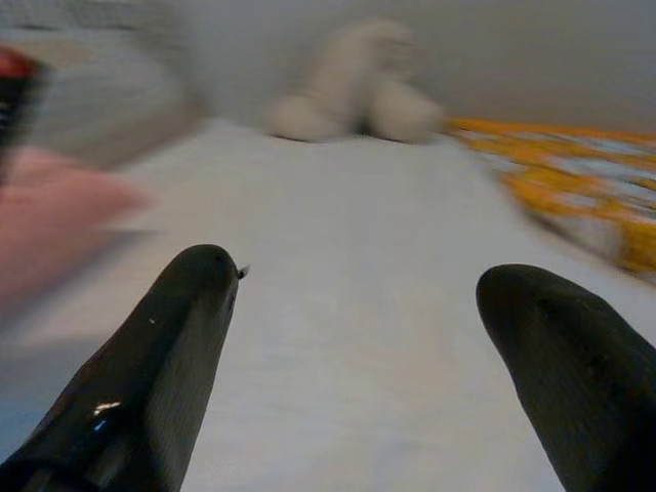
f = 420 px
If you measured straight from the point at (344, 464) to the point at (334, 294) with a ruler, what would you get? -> About 199 mm
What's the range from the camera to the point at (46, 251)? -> About 426 mm
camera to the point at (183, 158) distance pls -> About 926 mm
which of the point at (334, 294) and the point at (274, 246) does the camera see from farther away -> The point at (274, 246)
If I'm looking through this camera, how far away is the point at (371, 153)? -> About 970 mm
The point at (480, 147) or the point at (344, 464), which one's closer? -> The point at (344, 464)
